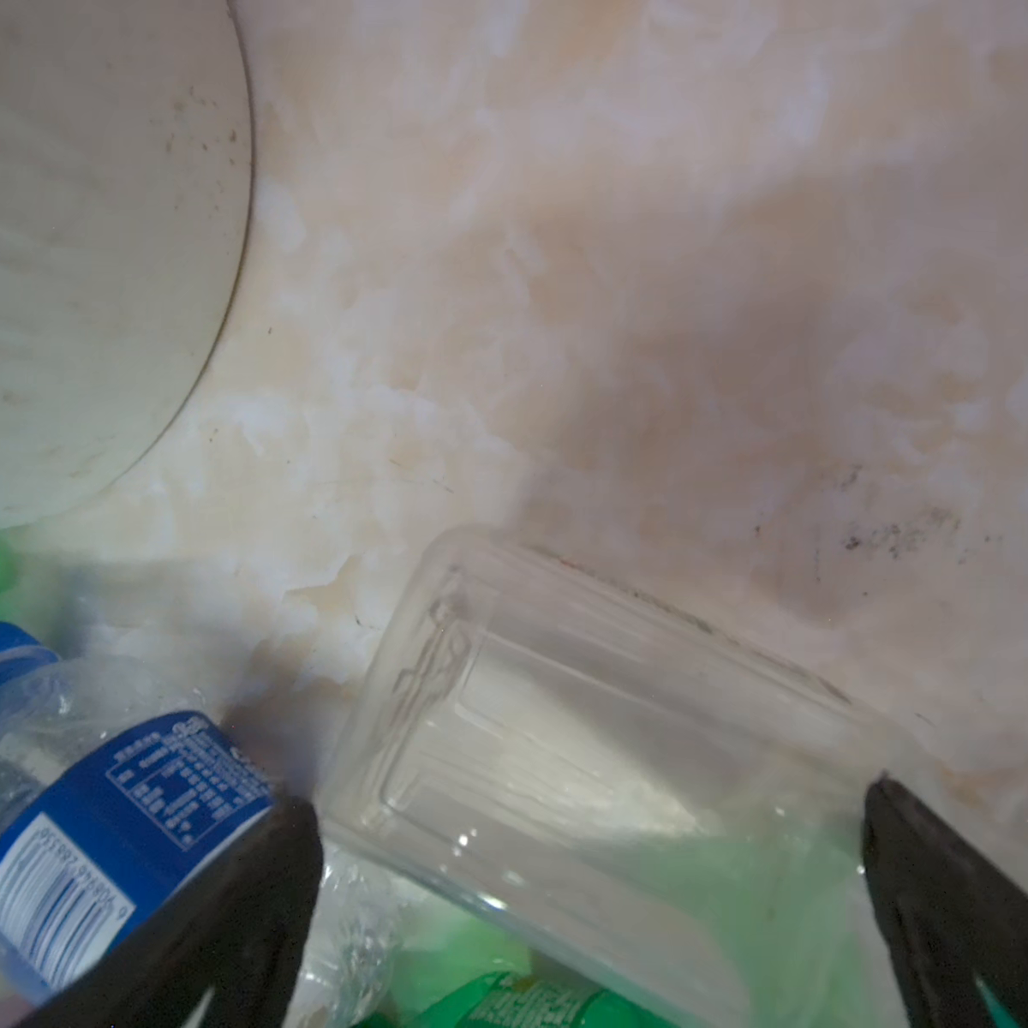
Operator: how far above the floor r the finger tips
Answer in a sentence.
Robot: The drop is 6.3cm.
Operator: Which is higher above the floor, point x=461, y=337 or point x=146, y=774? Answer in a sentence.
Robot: It's point x=146, y=774.
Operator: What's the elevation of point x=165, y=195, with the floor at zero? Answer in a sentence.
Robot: It's 2.9cm up.
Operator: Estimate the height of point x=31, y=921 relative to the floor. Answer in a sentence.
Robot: Its height is 5.6cm.
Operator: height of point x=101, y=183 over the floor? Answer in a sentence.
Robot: Its height is 4.5cm.
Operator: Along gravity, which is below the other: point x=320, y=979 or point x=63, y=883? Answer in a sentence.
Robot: Point x=320, y=979 is lower.
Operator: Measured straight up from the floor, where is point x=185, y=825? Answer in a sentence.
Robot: It's 4.0cm up.
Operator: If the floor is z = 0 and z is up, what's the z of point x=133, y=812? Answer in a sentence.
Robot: It's 4.4cm up.
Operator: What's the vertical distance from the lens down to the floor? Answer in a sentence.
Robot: The camera is at 15.3cm.
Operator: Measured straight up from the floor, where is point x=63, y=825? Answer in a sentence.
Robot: Its height is 5.0cm.
